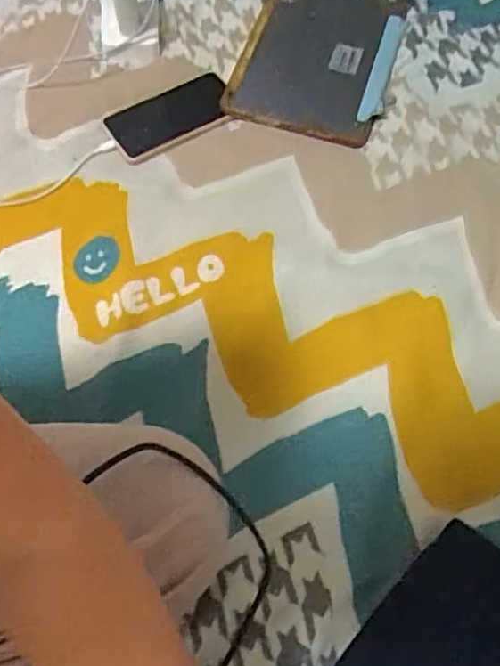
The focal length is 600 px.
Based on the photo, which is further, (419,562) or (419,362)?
(419,362)

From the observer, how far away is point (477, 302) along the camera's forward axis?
0.605m

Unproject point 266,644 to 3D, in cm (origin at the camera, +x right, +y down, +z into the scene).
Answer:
(1.3, 24.5, 46.0)

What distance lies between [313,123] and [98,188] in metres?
0.262

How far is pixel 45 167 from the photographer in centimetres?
71.7

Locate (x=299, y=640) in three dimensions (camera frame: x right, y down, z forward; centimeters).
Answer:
(3.9, 24.4, 46.3)

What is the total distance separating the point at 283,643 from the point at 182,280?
359 mm

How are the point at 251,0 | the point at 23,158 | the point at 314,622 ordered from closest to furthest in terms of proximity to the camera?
the point at 314,622
the point at 23,158
the point at 251,0

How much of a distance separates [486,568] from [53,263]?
1.639 ft

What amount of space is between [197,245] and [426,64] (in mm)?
386

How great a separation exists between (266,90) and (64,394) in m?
0.442

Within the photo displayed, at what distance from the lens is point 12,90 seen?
75.9 centimetres

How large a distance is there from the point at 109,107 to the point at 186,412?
1.325 feet

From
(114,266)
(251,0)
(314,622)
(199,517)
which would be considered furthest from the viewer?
(251,0)

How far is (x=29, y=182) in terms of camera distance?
2.320 feet

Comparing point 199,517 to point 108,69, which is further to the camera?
point 108,69

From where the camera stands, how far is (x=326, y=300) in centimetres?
60.9

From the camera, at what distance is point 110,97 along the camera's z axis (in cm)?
75.0

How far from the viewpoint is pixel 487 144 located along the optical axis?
2.351ft

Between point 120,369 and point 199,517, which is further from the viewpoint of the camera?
point 120,369

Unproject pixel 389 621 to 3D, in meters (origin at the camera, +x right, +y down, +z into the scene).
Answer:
(0.111, 0.229, 0.466)

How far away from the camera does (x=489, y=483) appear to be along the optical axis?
53.0 cm

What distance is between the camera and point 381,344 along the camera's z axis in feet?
1.895
